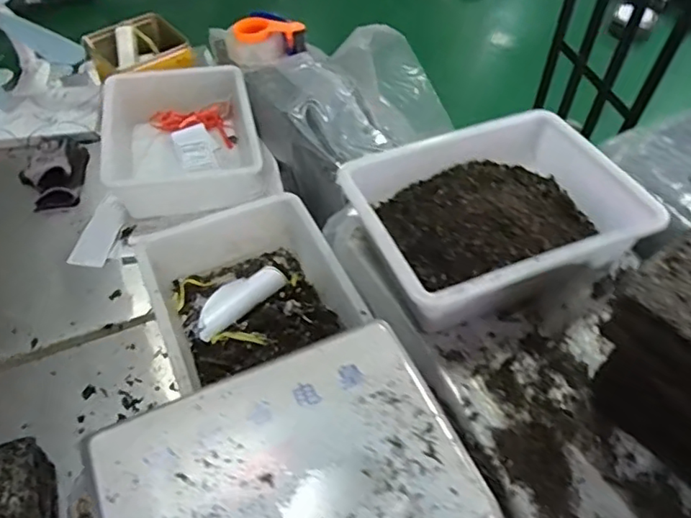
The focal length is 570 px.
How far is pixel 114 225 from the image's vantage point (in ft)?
3.484

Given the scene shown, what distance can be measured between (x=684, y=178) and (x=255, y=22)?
2.988 feet

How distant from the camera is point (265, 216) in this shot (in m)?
0.998

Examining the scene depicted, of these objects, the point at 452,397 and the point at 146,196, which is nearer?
the point at 452,397

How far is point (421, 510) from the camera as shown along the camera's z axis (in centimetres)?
50.5

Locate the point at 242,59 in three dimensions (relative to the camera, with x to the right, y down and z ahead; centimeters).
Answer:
(-22.9, -44.3, 127.5)

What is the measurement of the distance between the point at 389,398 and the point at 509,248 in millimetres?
265

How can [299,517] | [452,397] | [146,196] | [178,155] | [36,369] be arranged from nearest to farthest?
[299,517]
[452,397]
[36,369]
[146,196]
[178,155]

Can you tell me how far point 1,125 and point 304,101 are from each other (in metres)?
0.701

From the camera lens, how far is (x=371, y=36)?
4.495 ft

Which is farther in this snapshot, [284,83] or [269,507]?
[284,83]

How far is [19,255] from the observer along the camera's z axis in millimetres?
1046

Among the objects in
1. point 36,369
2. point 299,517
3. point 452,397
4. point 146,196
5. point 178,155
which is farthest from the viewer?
point 178,155

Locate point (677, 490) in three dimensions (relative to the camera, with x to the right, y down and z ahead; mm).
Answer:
(359, 250, 620)

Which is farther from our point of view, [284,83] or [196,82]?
[196,82]

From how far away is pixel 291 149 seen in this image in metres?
1.096

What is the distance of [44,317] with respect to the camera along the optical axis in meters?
0.949

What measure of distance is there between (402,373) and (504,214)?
27.8 cm

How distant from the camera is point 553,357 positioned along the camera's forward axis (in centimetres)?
72.8

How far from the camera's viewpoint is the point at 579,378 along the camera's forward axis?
71.0 cm

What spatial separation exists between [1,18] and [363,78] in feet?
2.609

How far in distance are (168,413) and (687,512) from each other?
1.802 ft

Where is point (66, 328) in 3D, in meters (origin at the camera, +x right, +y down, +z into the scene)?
(-0.458, 0.114, 0.943)
